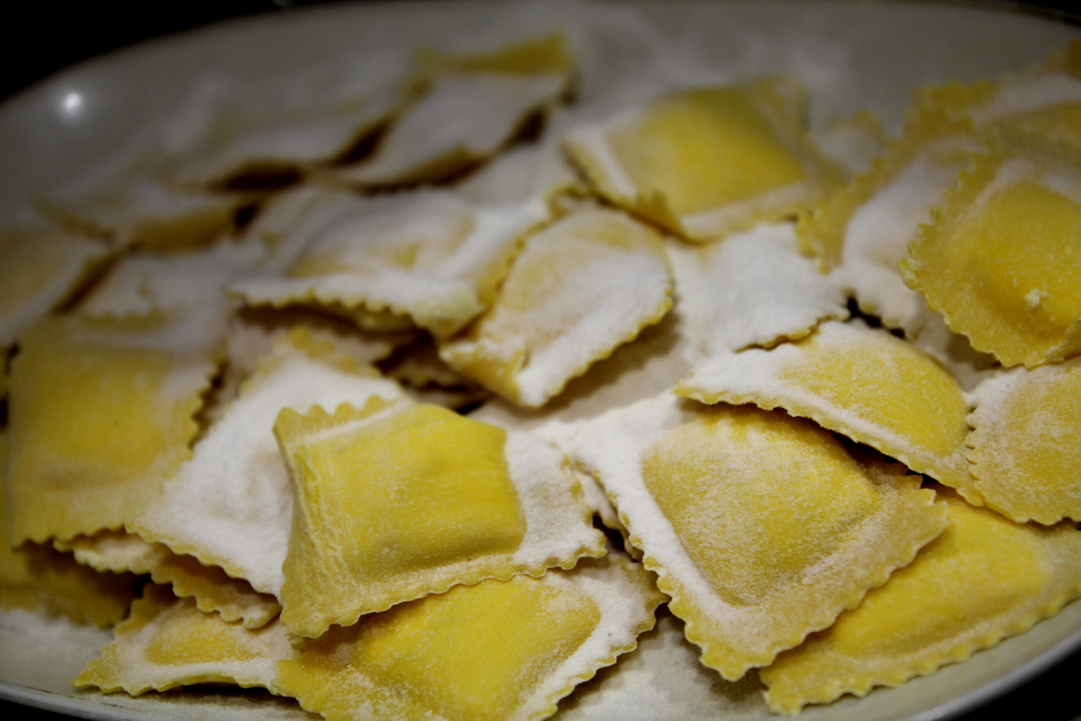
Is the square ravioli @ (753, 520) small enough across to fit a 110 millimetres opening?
yes

